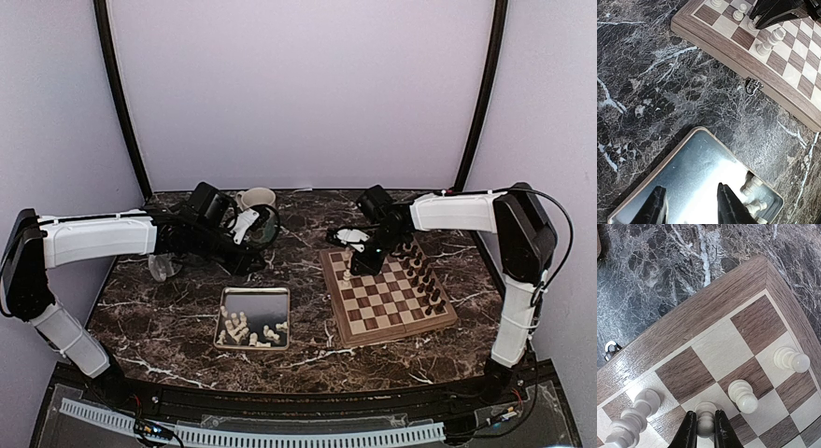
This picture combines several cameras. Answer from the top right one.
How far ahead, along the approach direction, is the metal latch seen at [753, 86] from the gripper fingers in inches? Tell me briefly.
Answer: 6.9 inches ahead.
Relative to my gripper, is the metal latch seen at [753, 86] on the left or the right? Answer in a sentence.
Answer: I'd say right.
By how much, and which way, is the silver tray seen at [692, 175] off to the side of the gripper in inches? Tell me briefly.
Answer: 0.1 inches to the right or so.
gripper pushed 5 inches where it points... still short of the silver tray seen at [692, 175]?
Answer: No
